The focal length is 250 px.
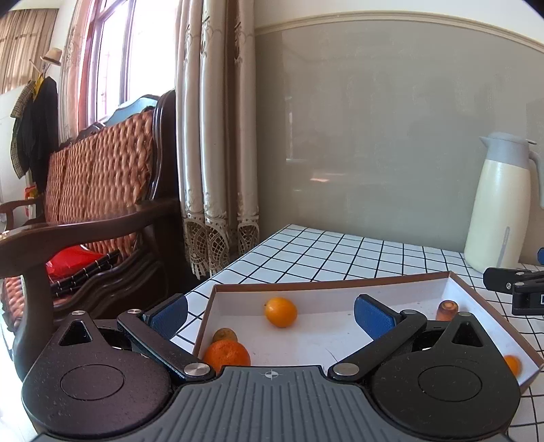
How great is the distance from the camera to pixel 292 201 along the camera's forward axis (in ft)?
2.157

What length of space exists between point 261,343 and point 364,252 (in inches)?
12.42

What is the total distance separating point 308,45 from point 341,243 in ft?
1.646

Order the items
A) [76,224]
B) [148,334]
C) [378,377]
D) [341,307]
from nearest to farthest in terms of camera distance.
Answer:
[378,377] → [148,334] → [341,307] → [76,224]

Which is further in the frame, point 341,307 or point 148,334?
point 341,307

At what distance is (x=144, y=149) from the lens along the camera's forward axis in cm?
65.9

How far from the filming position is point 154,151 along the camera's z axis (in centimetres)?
65.7

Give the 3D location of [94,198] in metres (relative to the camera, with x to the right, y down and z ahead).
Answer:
(-0.711, -0.145, 0.832)

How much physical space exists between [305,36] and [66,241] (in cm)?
73.4

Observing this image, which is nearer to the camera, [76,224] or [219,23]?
[76,224]

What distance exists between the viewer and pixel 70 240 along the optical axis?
1.314ft

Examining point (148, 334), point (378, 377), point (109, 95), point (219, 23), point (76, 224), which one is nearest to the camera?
point (378, 377)

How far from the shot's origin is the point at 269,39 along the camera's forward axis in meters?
0.547

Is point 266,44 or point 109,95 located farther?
point 109,95

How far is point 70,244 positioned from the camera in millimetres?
403

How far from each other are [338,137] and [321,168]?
0.287 feet

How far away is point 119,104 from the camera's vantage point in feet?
3.470

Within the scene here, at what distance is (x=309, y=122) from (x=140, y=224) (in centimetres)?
48.9

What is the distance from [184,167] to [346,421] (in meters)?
0.635

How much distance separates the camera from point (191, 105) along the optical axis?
1.752 feet

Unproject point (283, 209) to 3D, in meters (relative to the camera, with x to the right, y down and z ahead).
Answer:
(0.029, -0.067, 0.677)

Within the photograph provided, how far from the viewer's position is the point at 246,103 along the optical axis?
1.811ft

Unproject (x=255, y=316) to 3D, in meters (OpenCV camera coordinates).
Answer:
(-0.020, 0.101, 0.303)
